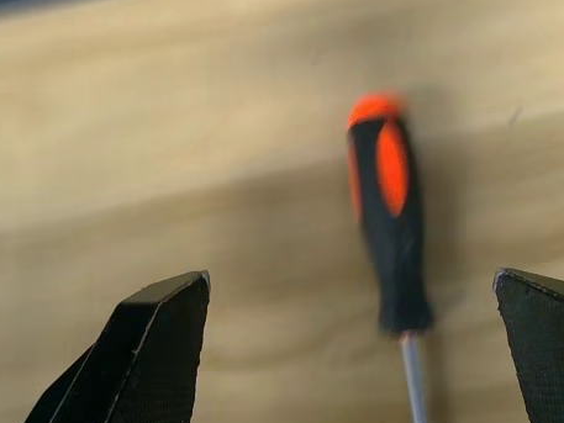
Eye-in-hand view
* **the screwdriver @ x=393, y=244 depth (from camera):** 15 cm
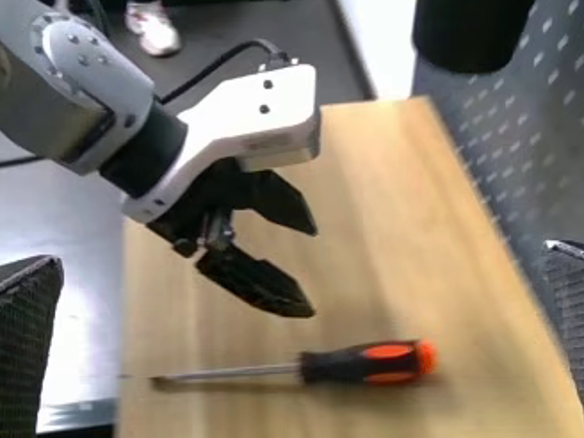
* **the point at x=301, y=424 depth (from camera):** 41 cm
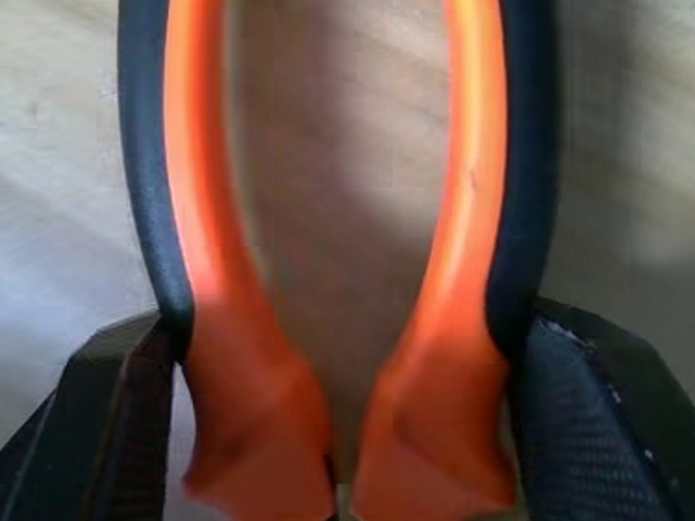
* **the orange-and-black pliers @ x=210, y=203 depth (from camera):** 9 cm
